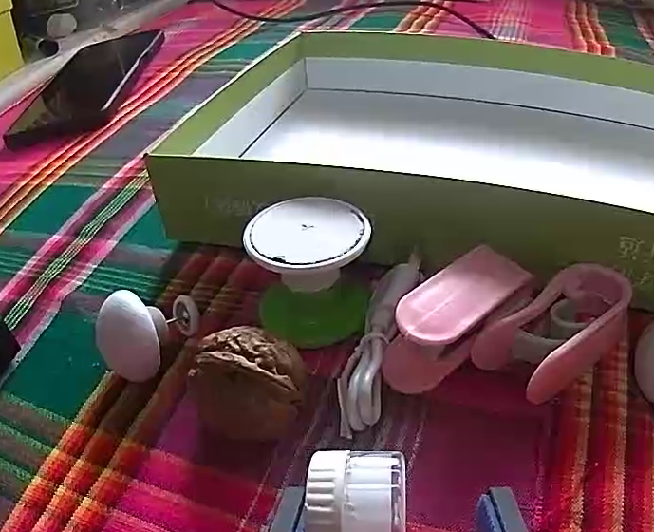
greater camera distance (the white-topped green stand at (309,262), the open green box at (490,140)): the open green box
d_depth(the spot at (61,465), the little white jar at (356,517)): 42mm
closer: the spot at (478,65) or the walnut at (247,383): the walnut at (247,383)
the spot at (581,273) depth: 154mm
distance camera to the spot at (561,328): 143mm
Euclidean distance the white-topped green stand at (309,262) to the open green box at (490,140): 140mm
